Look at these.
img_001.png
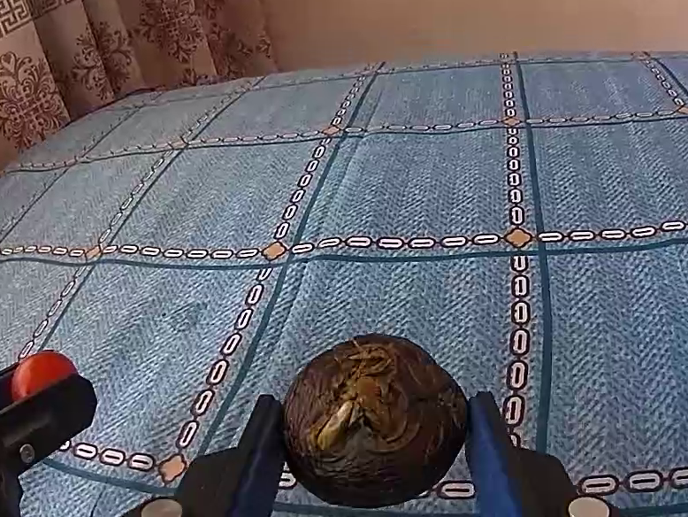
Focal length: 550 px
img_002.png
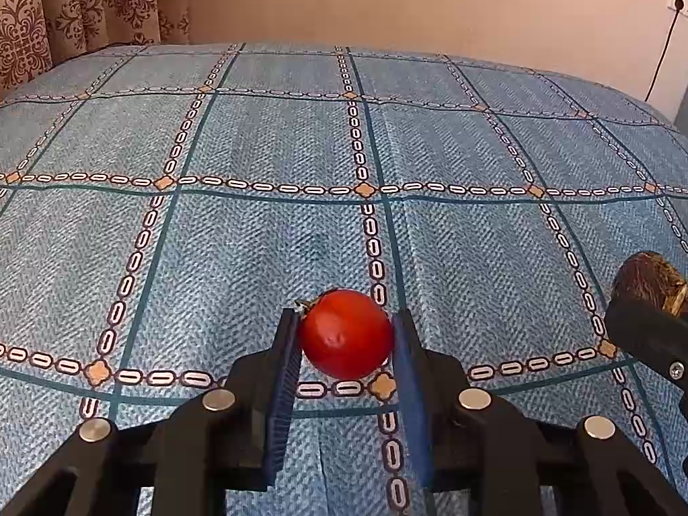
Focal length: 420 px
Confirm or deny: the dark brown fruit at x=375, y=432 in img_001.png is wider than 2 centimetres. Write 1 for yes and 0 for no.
1

